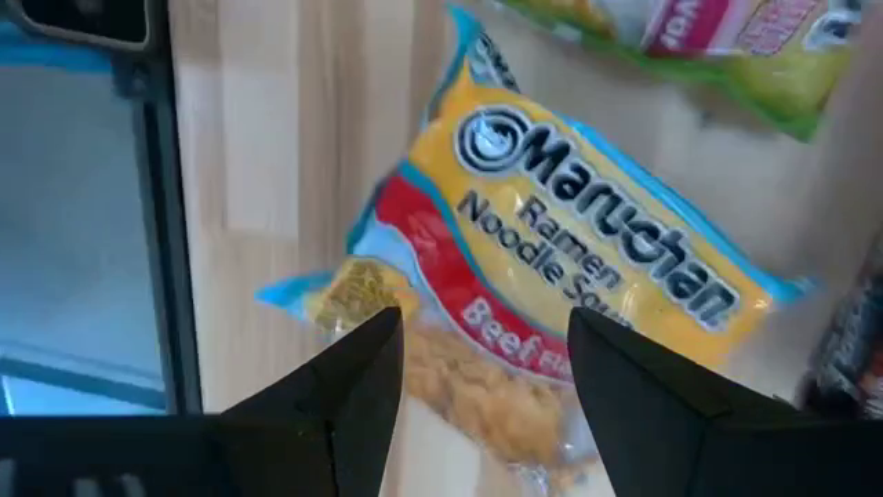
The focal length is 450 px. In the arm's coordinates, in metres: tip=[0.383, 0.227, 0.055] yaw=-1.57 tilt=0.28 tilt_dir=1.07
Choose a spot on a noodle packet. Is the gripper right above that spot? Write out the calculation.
Noodle packet: at (519, 227)
Spot straight below the gripper: (503, 303)
Error right in the image ~ 0.004 m
Error up in the image ~ 0.022 m
Image right, in the arm's axes = (cos(yaw), sin(yaw)) = (cos(-1.57), sin(-1.57)) = (0.001, -1.000)
Image up, in the arm's axes = (-sin(yaw), cos(yaw)) = (1.000, 0.001)
Move = error right * image right + error up * image up = 0.004 * (0.001, -1.000) + 0.022 * (1.000, 0.001) = (0.022, -0.004) m
Goal = tip + move = (0.383, 0.227) + (0.022, -0.004) = (0.405, 0.223) m
Length of the move = sqrt(0.022**2 + (-0.004)**2) = 0.022 m
Lined up (within 0.02 m)? 0.022 >= 0.02, so no
